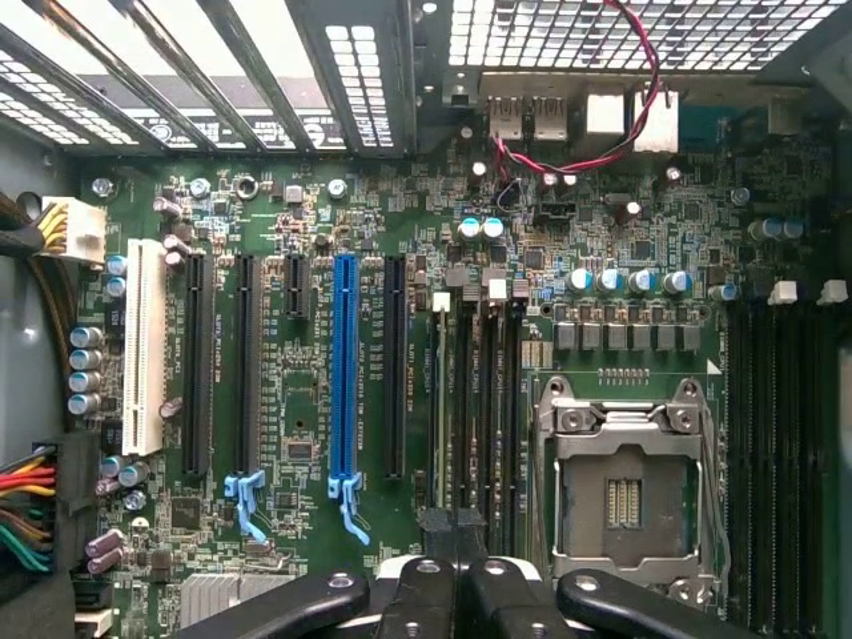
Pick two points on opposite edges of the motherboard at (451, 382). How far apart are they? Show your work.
Real span ≈ 27.6 cm
Endpoints: (97, 391), (753, 376)
Apparent span = √((753 - 97)² + (391 - 376)²) = 656 px
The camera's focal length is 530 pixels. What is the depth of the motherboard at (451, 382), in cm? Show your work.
Depth = focal length × real span / apparent span = 530 × 27.6 / 656 = 22.3 cm
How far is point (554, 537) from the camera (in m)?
0.216
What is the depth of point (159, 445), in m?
0.215
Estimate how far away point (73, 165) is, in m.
0.222
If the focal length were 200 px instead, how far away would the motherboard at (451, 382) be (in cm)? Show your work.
Depth = focal length × real span / apparent span = 200 × 27.6 / 656 = 8.4 cm
